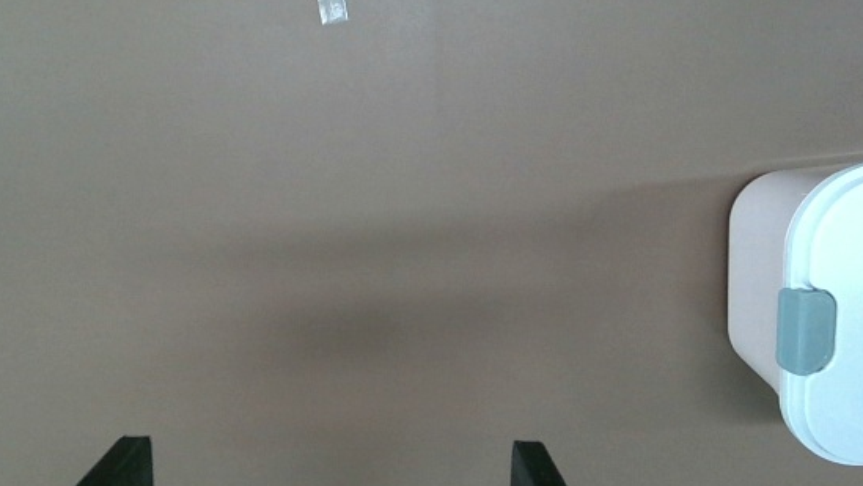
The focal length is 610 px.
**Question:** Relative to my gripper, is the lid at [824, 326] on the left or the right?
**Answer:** I'm going with right.

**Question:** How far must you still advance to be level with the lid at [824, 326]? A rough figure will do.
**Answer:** That'd be 28 centimeters.

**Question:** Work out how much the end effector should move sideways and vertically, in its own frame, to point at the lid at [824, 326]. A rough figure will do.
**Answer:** Move 34 centimeters right and 4 centimeters down.

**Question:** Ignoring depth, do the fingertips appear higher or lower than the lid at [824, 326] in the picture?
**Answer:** In the picture, the fingertips appear lower than the lid at [824, 326].

